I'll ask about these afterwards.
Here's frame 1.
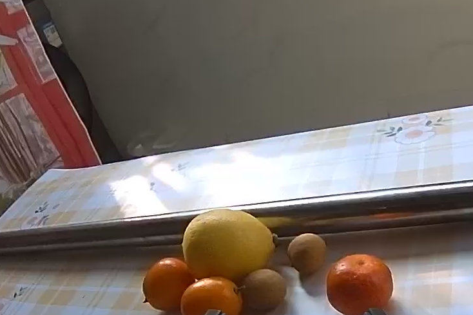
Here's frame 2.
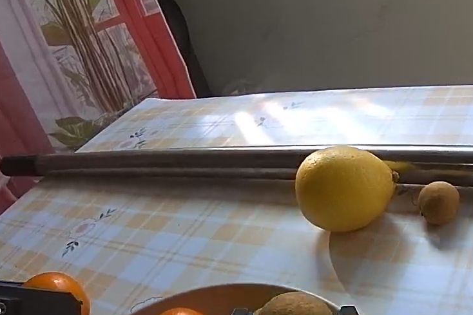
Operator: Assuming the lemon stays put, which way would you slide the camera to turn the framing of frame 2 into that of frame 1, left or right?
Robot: Right.
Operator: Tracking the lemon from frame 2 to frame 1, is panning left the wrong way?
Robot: No.
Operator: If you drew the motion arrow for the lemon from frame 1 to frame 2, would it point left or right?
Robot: Right.
